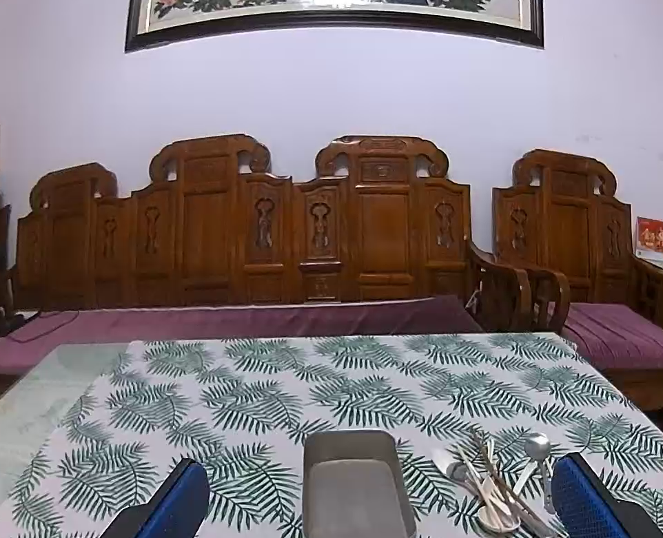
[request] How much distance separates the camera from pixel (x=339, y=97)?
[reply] 163.5 centimetres
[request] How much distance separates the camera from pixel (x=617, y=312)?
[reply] 143.6 centimetres
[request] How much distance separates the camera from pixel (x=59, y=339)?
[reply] 133.9 centimetres
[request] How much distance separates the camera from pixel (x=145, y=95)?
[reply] 164.2 centimetres
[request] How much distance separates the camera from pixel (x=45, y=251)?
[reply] 169.5 centimetres
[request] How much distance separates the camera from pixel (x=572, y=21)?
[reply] 149.5 centimetres
